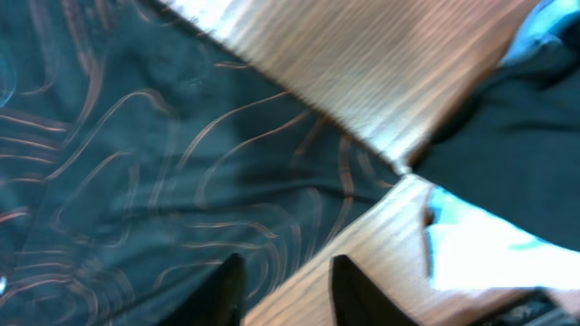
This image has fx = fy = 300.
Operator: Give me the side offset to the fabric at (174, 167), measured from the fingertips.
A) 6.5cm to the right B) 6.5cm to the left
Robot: B
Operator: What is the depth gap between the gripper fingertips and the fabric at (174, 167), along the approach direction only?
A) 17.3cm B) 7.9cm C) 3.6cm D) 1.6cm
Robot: B
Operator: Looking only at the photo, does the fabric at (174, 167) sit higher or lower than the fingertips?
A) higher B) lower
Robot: A
